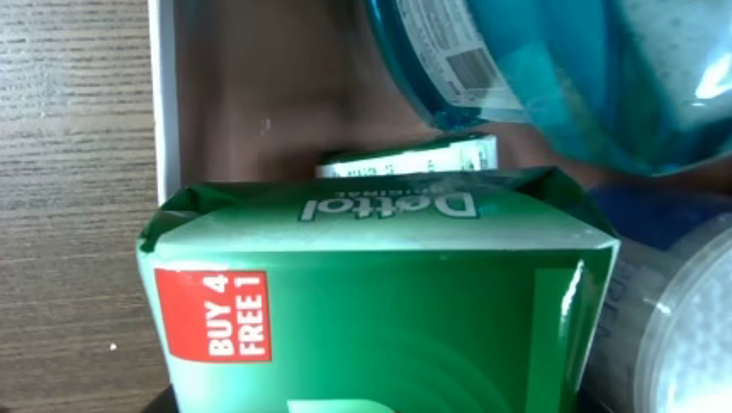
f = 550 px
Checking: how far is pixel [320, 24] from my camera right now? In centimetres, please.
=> Somewhere near 18.3cm.
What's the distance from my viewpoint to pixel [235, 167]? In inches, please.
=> I'd estimate 7.3in.
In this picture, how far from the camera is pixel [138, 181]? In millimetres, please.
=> 185mm.
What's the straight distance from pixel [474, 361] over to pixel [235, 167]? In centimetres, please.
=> roughly 13.9cm
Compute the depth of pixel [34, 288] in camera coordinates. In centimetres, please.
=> 18.7cm, roughly.
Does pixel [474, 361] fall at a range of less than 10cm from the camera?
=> Yes.
